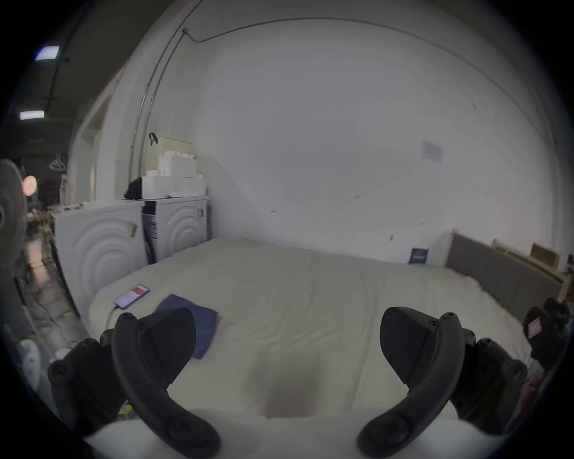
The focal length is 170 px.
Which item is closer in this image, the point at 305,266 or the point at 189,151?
the point at 305,266

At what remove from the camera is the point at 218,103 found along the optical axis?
1.34m

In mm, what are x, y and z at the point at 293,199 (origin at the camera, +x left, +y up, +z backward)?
(-48, 244, -1352)

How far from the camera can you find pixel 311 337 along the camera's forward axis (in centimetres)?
45.8

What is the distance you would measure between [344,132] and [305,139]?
1.040 ft

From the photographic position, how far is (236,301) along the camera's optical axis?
0.60 m

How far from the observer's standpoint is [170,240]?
1026 mm

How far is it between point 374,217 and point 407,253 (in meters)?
0.44

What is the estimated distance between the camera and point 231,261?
94.0 centimetres

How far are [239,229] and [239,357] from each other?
1.24 metres

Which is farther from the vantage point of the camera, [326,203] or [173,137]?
[173,137]

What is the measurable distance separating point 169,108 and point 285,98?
5.157 feet

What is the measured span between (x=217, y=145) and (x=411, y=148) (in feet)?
5.68

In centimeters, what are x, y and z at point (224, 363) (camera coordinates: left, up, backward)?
(16.4, -34.9, -33.5)

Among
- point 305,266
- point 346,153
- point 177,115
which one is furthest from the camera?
point 177,115

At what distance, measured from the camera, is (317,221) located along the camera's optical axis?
4.390 feet

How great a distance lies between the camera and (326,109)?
114.8cm

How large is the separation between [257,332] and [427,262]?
150.1 cm

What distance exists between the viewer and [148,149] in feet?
3.48

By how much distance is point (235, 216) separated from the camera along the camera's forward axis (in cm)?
150.1

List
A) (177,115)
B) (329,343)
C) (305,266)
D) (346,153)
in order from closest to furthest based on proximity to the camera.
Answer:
(329,343), (305,266), (346,153), (177,115)

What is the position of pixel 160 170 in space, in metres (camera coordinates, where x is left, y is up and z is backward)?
(0.924, 0.437, -0.972)

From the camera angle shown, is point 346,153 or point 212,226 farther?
point 212,226
